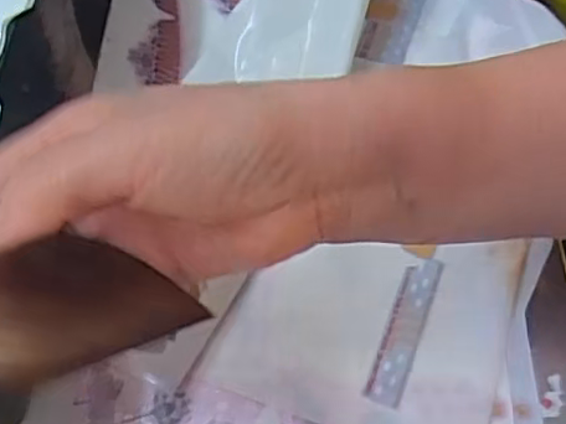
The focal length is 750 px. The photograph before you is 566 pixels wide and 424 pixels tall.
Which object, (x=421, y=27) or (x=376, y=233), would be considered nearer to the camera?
(x=376, y=233)

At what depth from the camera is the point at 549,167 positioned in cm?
30.5

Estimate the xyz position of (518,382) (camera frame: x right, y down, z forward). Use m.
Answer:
(0.118, 0.085, 0.376)

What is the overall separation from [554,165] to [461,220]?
0.159 ft

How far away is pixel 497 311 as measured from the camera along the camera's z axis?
1.294 ft

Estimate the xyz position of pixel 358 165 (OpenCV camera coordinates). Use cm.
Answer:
(2.5, -1.6, 24.8)

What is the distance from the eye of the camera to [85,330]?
23.1 centimetres

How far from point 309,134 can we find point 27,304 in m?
0.099

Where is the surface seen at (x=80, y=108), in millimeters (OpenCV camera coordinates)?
(-65, -34, 242)

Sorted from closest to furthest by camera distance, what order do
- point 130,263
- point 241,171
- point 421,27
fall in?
point 241,171 → point 130,263 → point 421,27

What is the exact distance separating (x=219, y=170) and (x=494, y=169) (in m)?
0.120

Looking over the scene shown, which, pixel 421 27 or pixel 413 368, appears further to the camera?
pixel 421 27

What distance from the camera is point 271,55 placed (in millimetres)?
493

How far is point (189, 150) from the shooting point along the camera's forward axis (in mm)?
216

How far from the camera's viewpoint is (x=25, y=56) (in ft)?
1.252

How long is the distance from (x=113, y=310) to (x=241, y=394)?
0.143 m

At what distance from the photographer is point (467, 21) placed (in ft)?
1.656

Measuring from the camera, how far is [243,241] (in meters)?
0.254

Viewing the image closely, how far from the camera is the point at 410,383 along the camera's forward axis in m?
0.376

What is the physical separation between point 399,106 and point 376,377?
17.3cm

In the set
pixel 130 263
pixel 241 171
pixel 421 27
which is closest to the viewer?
pixel 241 171

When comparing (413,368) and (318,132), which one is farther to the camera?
(413,368)

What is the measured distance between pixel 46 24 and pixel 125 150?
0.195 meters
